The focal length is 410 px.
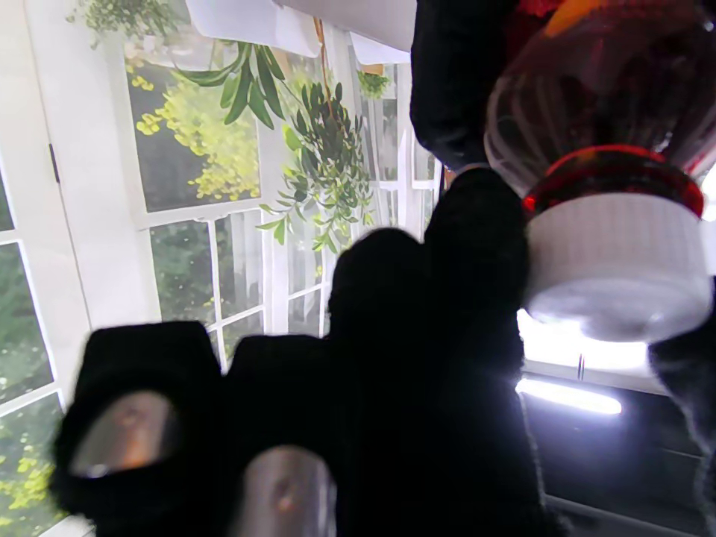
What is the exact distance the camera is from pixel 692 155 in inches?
4.20

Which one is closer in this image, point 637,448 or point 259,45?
point 259,45

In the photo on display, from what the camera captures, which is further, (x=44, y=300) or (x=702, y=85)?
(x=44, y=300)

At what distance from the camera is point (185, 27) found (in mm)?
486

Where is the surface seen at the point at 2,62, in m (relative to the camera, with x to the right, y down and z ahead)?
(-0.322, -0.186, 0.348)

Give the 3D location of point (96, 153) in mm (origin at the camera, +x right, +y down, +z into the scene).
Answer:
(-284, -125, 426)

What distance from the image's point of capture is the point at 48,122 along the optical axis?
0.385m

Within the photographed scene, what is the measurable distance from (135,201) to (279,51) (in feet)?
1.109

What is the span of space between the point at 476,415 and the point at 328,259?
2.524ft

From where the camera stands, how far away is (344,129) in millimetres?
860

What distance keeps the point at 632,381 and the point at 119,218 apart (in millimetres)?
2835

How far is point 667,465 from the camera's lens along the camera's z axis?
2137 mm

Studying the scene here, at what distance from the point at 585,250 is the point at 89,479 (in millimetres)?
106

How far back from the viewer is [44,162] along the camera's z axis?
38.8cm

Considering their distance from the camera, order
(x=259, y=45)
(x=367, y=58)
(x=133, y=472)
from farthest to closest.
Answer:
(x=367, y=58), (x=259, y=45), (x=133, y=472)

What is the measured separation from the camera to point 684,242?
9.0 centimetres

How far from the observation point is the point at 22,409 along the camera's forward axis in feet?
1.352

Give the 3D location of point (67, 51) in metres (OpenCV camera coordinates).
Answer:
(-0.290, -0.216, 0.388)

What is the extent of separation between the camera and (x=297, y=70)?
688 millimetres

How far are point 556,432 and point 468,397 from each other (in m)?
2.714

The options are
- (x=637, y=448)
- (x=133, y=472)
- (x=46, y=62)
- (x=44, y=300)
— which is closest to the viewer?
(x=133, y=472)

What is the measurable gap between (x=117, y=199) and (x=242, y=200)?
18.7 cm

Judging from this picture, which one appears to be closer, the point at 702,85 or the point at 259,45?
the point at 702,85
